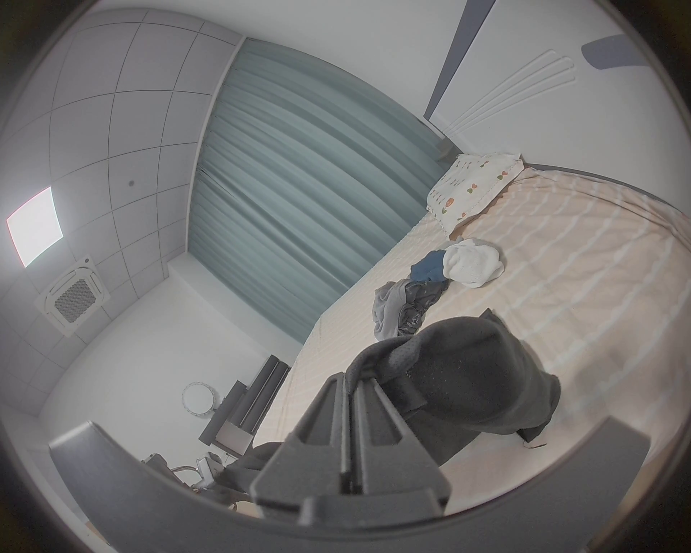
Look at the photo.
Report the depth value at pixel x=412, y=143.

50 in.

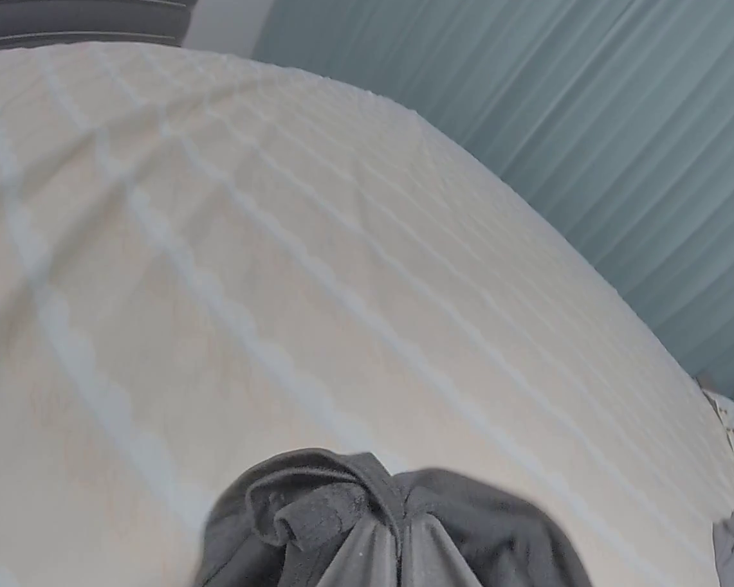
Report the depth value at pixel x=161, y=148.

10 in.

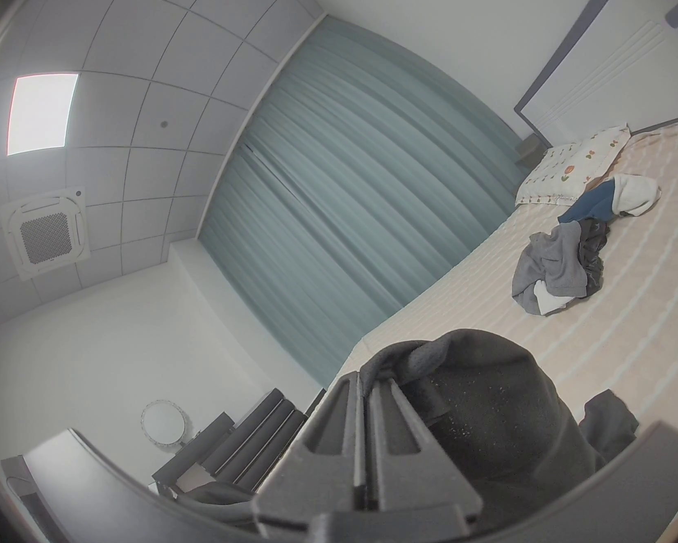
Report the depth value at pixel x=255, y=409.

81 in.

